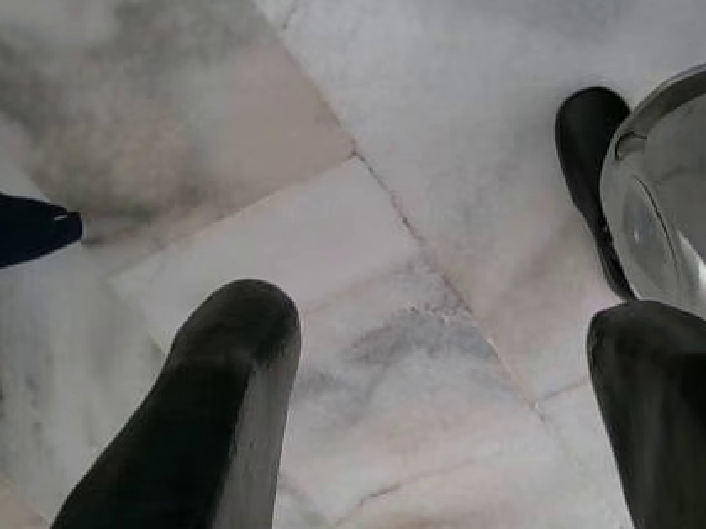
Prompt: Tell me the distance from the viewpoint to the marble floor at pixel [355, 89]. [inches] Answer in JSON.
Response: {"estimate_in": 24.1}

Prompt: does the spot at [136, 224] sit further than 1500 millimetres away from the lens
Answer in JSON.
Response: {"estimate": false}

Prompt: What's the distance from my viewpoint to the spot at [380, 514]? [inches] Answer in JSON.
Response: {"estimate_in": 28.2}

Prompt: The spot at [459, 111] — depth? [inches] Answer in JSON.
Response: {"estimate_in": 23.5}

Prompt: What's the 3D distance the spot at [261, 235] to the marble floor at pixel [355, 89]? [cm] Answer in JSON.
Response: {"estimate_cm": 16.3}

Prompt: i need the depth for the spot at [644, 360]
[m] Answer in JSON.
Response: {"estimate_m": 0.082}

